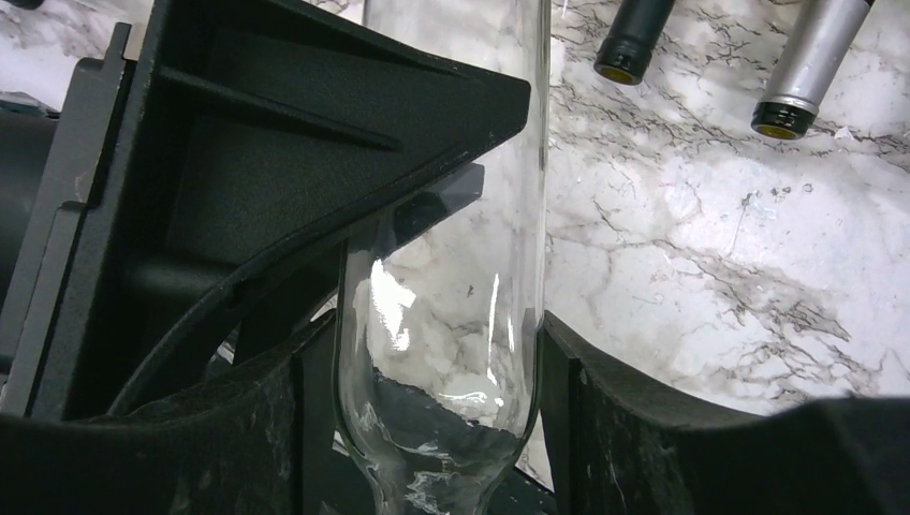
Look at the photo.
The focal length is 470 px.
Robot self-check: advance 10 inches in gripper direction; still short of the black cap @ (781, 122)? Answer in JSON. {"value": false}
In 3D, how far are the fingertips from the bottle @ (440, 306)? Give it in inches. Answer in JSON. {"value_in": 1.1}
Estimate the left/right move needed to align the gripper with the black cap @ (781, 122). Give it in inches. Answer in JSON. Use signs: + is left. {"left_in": -7.0}
